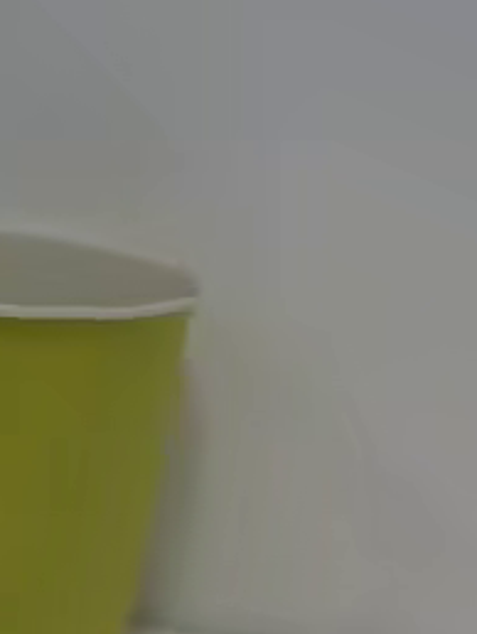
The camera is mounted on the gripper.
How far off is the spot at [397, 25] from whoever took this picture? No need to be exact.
51 centimetres
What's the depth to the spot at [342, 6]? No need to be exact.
51 centimetres
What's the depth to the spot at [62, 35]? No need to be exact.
53 centimetres
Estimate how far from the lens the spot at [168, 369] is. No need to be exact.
42 centimetres
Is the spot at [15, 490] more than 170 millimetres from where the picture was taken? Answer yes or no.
yes
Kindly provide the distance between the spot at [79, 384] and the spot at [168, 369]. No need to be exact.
5 centimetres
